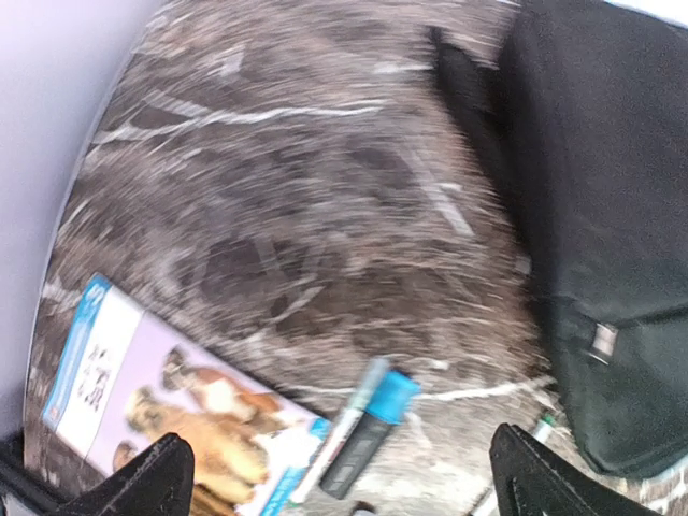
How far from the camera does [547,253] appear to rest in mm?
216

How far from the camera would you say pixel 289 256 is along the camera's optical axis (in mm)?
278

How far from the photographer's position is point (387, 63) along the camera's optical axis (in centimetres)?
30.9

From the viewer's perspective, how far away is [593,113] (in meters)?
0.216

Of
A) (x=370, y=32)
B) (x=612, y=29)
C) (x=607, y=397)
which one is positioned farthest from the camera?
(x=370, y=32)

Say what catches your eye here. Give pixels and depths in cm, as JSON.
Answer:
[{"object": "bag", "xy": [602, 215], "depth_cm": 21.0}]

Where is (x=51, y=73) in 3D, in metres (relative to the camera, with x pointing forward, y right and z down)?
(0.260, -0.284, -0.186)

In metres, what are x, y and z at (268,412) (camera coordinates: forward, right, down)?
(0.244, -0.047, 0.108)

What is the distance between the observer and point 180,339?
10.11 inches

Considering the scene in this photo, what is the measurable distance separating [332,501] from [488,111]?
0.329 m

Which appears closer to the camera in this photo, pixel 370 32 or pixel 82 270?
pixel 82 270

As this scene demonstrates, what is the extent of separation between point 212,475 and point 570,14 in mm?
475

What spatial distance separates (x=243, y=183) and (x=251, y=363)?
143 mm

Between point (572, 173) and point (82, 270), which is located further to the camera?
point (82, 270)

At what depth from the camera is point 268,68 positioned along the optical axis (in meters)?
0.313

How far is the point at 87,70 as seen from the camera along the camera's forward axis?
298 mm

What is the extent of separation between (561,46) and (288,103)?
0.781ft

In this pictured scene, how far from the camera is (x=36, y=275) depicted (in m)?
0.289
